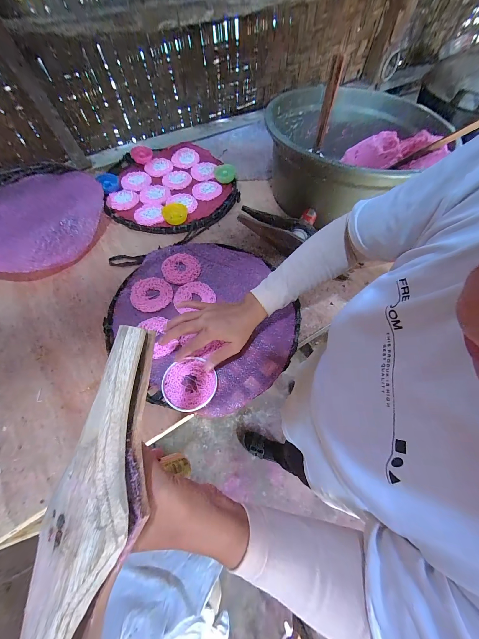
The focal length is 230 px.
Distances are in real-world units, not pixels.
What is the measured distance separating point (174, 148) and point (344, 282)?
0.645m

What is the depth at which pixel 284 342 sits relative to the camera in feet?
1.392

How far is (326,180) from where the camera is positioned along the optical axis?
18.91 inches

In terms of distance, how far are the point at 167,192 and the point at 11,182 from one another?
0.406 m

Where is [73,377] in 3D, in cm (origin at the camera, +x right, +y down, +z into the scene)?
(-28.4, 9.9, 39.9)

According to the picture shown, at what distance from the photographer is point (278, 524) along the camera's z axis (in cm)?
23.9

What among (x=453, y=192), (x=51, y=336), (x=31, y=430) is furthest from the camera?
(x=51, y=336)

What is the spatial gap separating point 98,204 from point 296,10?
0.899m

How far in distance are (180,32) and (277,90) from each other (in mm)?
486

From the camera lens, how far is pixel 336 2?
2.519ft

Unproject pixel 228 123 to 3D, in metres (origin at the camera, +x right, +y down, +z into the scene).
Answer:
(-0.042, -0.740, 0.883)

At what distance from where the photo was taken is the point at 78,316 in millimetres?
457

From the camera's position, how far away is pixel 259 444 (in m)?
1.159

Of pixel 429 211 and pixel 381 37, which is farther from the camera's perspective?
pixel 381 37

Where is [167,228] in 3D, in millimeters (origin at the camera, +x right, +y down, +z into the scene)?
(-173, -219, 564)

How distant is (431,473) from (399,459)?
0.025m

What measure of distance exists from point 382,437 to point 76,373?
1.489 feet

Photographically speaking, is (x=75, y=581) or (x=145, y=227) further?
(x=145, y=227)

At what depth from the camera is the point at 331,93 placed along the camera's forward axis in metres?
0.453

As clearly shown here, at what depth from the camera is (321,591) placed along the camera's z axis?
0.211 meters

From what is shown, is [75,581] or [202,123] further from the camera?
[202,123]

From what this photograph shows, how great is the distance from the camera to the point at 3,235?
50.5 cm

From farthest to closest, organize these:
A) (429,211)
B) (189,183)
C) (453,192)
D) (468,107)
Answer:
(468,107) → (189,183) → (429,211) → (453,192)
